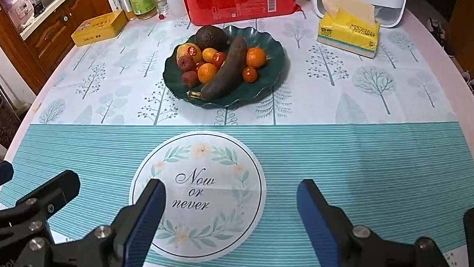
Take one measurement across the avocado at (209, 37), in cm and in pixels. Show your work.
True span: about 6.7 cm
Edges: (195, 37), (227, 38)
Span in the image = sqrt((227 - 195)^2 + (38 - 37)^2) = 32 px
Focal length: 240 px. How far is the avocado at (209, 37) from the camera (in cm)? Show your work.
Distance from the camera = focal length * true span / span in the image = 240 * 6.7 / 32 = 50.2 cm
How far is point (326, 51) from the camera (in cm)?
48.2
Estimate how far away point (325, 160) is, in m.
0.33
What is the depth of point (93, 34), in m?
0.66
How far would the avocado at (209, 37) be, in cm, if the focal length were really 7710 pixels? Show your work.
Distance from the camera = focal length * true span / span in the image = 7710 * 6.7 / 32 = 1614.3 cm
